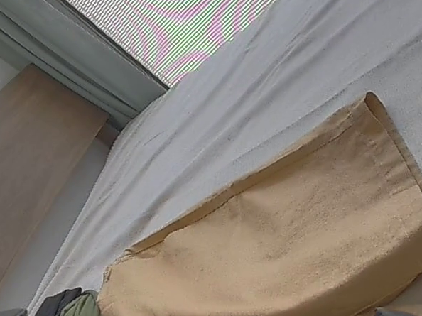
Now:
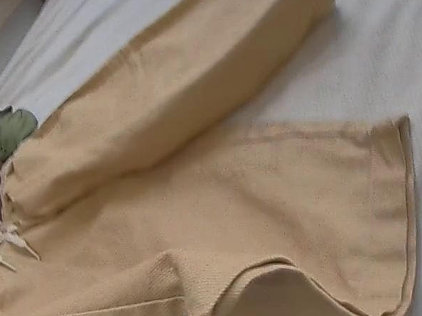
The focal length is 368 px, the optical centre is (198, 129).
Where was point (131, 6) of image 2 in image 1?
[203, 181]
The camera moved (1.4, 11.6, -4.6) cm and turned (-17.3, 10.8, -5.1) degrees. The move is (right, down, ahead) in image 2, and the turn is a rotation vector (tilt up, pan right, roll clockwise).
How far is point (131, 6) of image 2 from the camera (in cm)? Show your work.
Same point in image 1: (203, 181)
Lens distortion: too large to triangulate
Depth by eye ≈ 61.6 cm
